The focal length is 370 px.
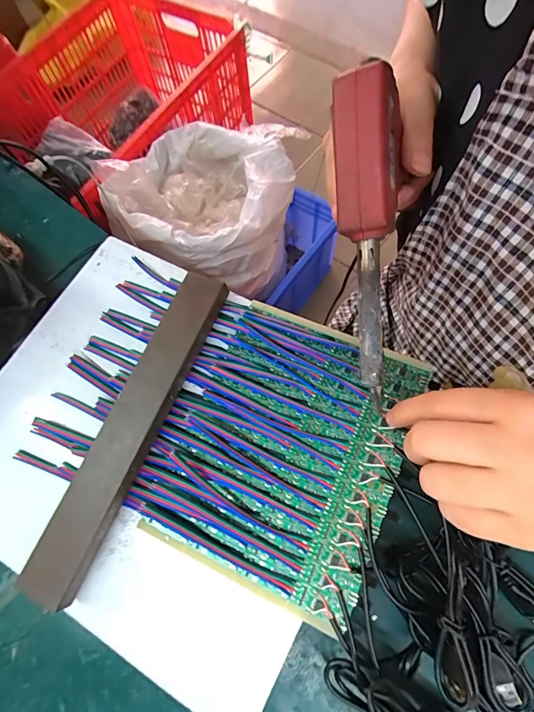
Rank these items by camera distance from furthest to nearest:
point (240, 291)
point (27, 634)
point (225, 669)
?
point (240, 291) → point (27, 634) → point (225, 669)

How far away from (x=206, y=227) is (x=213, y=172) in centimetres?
17.9

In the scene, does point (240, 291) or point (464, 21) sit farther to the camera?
point (240, 291)

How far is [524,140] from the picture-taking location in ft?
0.595

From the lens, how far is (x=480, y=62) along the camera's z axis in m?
0.202

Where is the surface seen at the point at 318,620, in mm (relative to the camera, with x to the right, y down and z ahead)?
(28, 143, 203)

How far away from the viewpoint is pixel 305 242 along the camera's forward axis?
1177mm

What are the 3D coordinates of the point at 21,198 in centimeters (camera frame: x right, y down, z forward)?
(-23.9, -15.3, 36.2)

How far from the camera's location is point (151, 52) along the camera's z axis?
136.5cm

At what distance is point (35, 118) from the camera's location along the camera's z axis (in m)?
1.085

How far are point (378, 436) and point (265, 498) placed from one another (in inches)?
3.09

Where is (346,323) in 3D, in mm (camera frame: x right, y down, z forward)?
(89, -37, 421)

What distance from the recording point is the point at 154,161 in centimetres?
84.7

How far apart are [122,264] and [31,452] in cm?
14.8

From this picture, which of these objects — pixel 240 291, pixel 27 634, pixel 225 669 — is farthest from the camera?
pixel 240 291

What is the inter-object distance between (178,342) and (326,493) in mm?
131

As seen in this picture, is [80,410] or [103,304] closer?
[80,410]

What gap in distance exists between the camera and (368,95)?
18.4cm

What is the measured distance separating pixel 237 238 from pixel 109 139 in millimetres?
965

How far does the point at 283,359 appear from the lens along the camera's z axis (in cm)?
25.2

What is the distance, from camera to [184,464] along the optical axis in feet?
0.766

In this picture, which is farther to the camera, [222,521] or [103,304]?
[103,304]

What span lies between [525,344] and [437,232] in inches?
3.47
